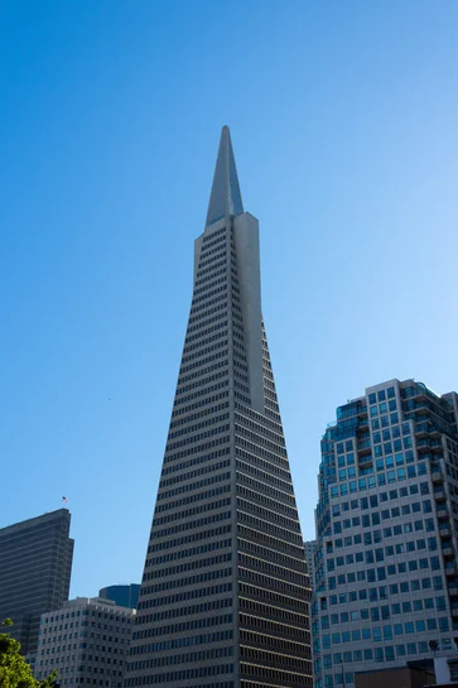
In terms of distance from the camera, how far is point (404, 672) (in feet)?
232

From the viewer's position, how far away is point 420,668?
245 feet

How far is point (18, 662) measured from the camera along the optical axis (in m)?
58.0

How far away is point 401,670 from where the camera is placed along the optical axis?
71220 mm

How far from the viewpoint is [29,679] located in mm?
56824

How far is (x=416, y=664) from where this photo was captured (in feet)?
252

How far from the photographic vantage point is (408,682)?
226ft
